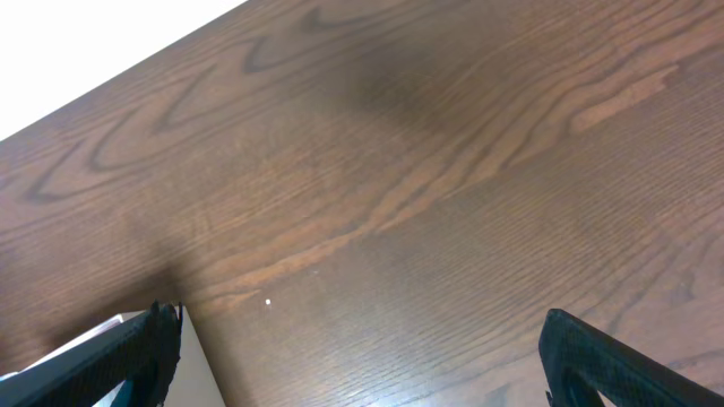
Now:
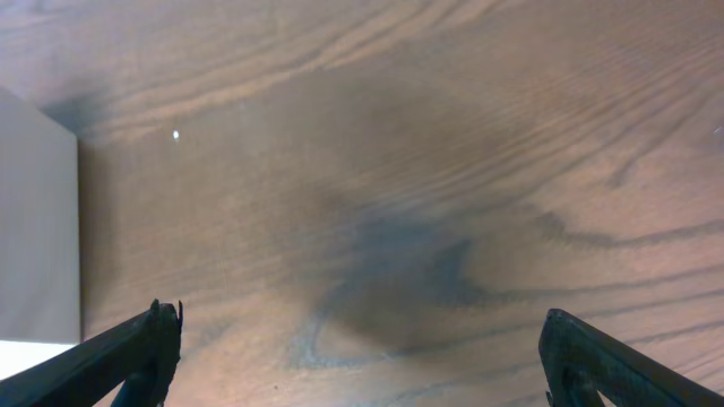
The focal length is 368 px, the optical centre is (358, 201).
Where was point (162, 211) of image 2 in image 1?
[278, 370]
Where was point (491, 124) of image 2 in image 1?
[516, 284]
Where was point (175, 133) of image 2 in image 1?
[267, 300]
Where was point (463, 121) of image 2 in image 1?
[495, 282]
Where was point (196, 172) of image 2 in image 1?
[295, 335]
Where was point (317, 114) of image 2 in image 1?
[379, 279]
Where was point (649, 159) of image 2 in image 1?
[632, 311]
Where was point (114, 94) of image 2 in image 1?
[201, 261]
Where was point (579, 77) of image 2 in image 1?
[581, 236]
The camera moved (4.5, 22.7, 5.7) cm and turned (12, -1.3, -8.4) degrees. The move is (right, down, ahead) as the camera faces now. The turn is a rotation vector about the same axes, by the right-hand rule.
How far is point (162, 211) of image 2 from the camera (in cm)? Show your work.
Same point in image 1: (278, 370)
Lens distortion: small
With the camera's turn undone = (278, 370) rotated by (-12, 1.3, 8.4) degrees = (244, 458)
Shift in y = 458 - 211 = 247 px
Pixels from centre = 458 - 201 = 257 px
Depth = (focal length * move down - pixels from centre * move ahead) / shift = (368 * 22.7 - 257 * 5.7) / 247 = (8353.6 - 1464.9) / 247 = 6888.7 / 247 = 27.9 cm
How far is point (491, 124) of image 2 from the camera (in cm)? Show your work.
Same point in image 1: (516, 284)
Lens distortion: small
With the camera's turn undone = (516, 284) rotated by (-12, 1.3, 8.4) degrees = (518, 397)
Shift in y = 397 - 124 = 273 px
Pixels from centre = 397 - 201 = 196 px
Depth = (focal length * move down - pixels from centre * move ahead) / shift = (368 * 22.7 - 196 * 5.7) / 273 = (8353.6 - 1117.2) / 273 = 7236.4 / 273 = 26.5 cm
